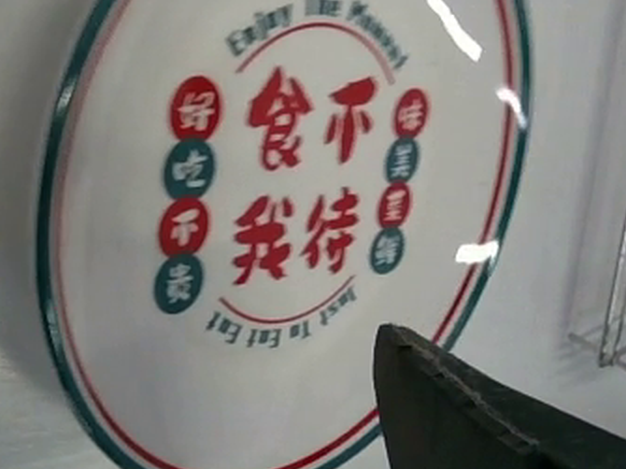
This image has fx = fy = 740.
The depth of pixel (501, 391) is 10.8 cm.
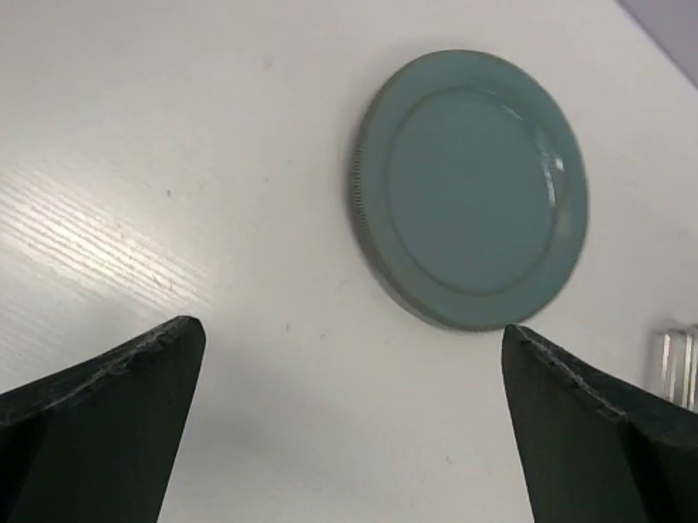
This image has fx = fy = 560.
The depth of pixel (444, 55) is 41.8 cm.
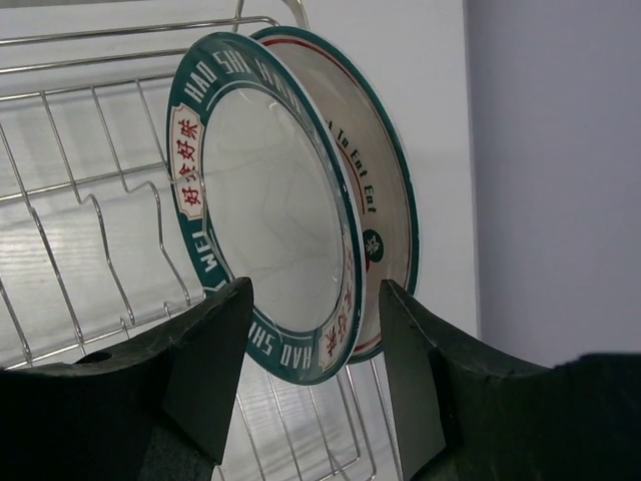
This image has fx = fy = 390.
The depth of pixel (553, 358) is 41.0 cm.
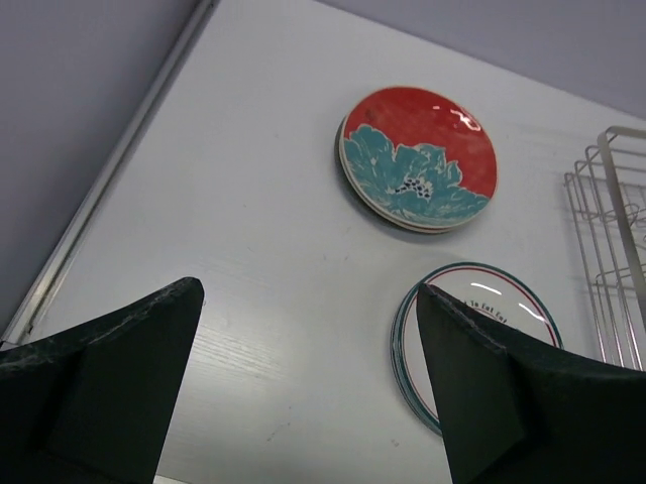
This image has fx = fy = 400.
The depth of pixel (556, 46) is 62.0 cm.
